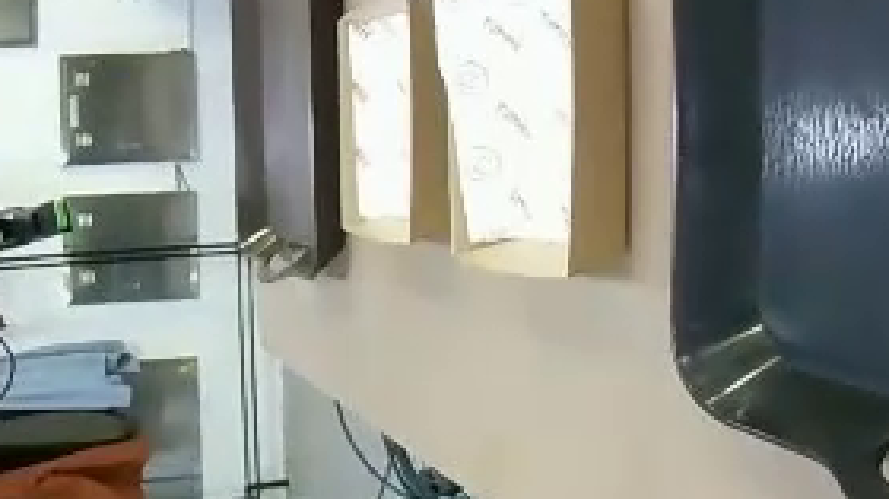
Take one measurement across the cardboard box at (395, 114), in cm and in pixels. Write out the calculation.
Real size ≈ 14.7 cm
Edge pixels: (395, 1), (395, 239)
Size in pixels = 239 - 1 = 238 px
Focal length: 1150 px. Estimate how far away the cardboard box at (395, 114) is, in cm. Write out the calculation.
Distance = focal length · real size / size in pixels = 1150 · 14.7 / 238 = 71.0 cm
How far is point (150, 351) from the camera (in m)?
4.435
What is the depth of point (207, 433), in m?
4.539
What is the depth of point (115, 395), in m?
4.412
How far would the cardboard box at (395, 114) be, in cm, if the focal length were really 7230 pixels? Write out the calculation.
Distance = focal length · real size / size in pixels = 7230 · 14.7 / 238 = 446.6 cm
